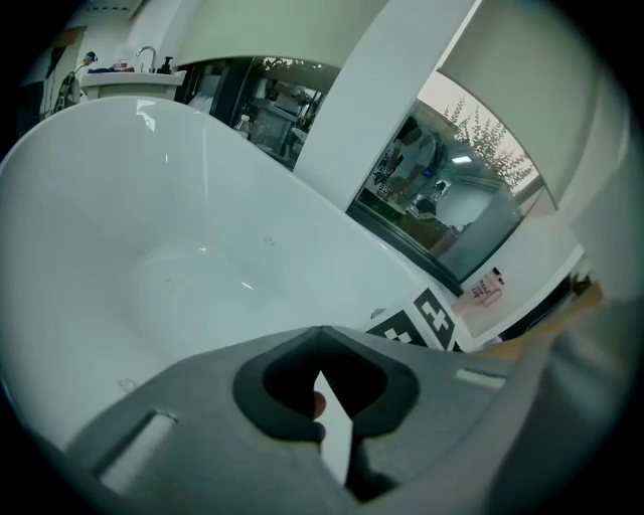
Query: Estimate the camera's range to the surface at (x=187, y=194). Report lengths in mm. A rough figure will do. Write numbers in words.
Result: four hundred sixteen millimetres
Query: Estimate how far from the lens the surface at (x=336, y=177) is. Report lengths in mm. A rough figure will do. Write numbers in words.
Result: four hundred twenty-two millimetres
Query: Can you tell how far the surface at (x=302, y=241) is from the camera? Report lengths in mm. A rough figure will do. Write numbers in words.
Result: four hundred thirty-five millimetres
Query: I want to know how far the surface at (x=336, y=177) is from the surface at (x=202, y=322). Report lengths in mm. A rough figure will do. Write numbers in words.
Result: six hundred thirty-two millimetres
Query: The surface at (x=202, y=322) is how far from the camera? Report lengths in mm. A rough figure will do. Write numbers in words.
Result: four hundred five millimetres
Query: The surface at (x=246, y=266) and the surface at (x=259, y=205): which of them is farther from the lens?
Result: the surface at (x=246, y=266)
Query: Can you tell how far the surface at (x=220, y=162) is from the camera? Report lengths in mm. A rough figure will do. Write numbers in words.
Result: three hundred ninety-seven millimetres
Query: Between the surface at (x=187, y=194) and the surface at (x=302, y=241), what's the distance? Report lengths in mm. A rough figure will do. Write numbers in words.
Result: four hundred sixty-one millimetres
